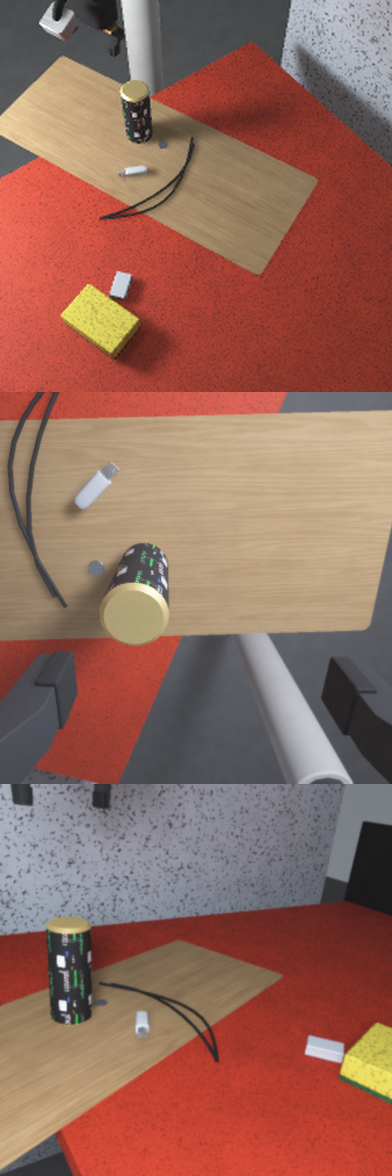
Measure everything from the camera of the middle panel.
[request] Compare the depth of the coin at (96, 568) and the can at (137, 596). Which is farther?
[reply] The coin.
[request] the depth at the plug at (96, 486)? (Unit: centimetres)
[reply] 32.1 cm.
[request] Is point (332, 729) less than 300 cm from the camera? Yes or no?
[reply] Yes.
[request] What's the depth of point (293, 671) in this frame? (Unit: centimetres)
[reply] 135.0 cm.
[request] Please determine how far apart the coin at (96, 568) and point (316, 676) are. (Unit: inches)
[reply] 48.2 in.
